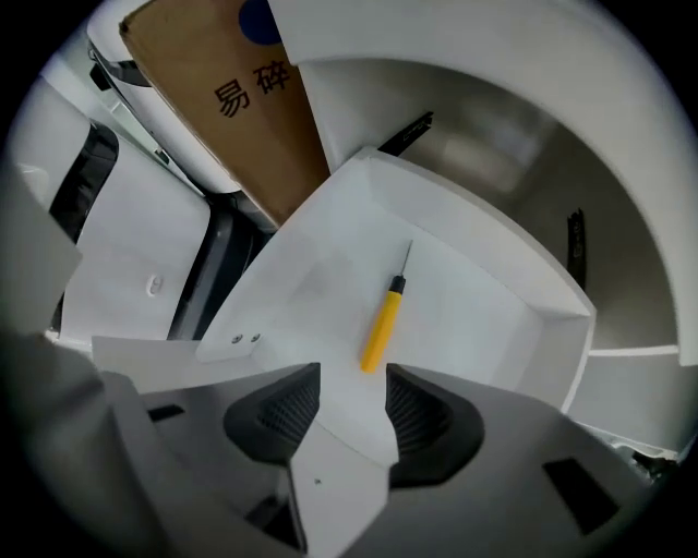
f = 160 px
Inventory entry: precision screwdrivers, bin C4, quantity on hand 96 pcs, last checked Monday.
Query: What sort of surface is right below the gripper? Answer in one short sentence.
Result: It is the smooth white bottom of an open drawer.
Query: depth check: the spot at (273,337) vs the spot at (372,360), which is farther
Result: The spot at (273,337).
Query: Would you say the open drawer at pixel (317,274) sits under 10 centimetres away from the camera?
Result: Nope.
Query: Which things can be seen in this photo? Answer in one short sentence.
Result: There is a yellow-handled screwdriver in a white open drawer, a brown cardboard box, some white and black equipment, and a gripper with black fingertips.
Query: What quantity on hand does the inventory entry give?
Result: 96 pcs
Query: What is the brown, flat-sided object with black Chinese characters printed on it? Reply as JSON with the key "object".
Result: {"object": "cardboard box"}
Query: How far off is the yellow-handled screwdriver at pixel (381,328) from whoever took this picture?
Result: About 17.4 centimetres.
